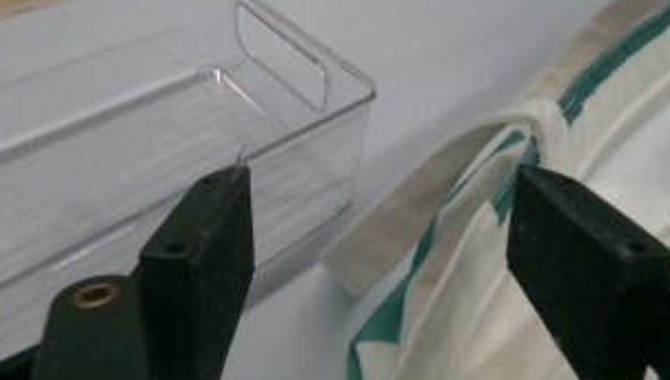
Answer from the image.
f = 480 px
Relative to the camera, pixel (65, 252) sits at a depth of 15.5 cm.
Between pixel (322, 310) and pixel (604, 334), the object deeper in the scene is pixel (322, 310).
Taking pixel (96, 330) as the reference, pixel (307, 314) is farther away by 16.8 cm.
